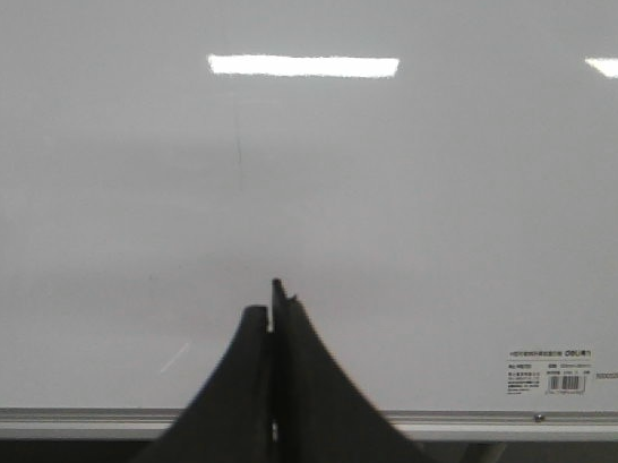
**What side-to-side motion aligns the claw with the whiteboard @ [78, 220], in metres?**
0.107 metres to the left

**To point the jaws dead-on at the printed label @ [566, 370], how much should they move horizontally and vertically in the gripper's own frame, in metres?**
0.175 metres to the right and 0.145 metres down

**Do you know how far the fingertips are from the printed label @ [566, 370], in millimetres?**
roughly 290 millimetres

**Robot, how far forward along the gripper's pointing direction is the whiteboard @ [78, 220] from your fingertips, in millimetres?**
roughly 184 millimetres

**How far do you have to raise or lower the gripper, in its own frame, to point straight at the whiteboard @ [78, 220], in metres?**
0.050 metres down

